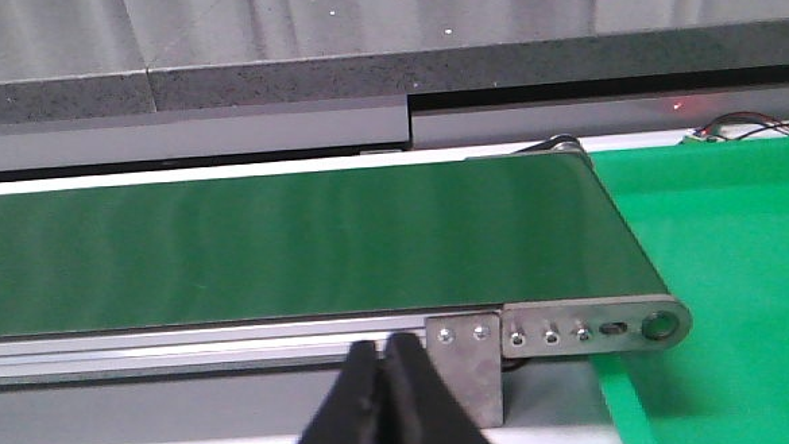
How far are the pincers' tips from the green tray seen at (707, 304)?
33 cm.
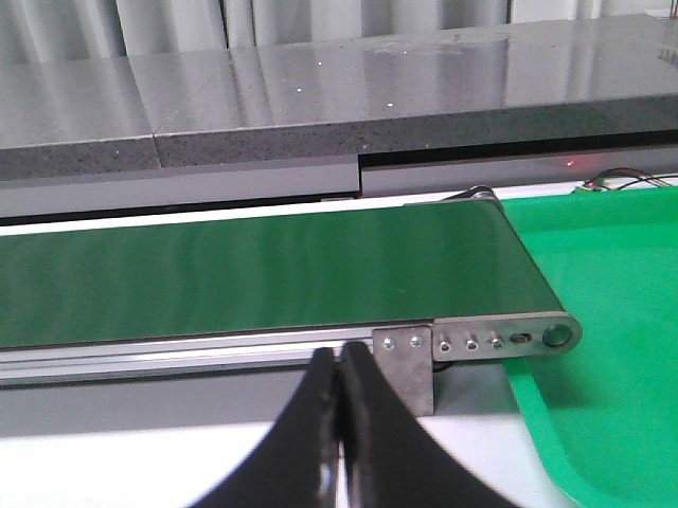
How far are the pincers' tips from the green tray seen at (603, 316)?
33 cm.
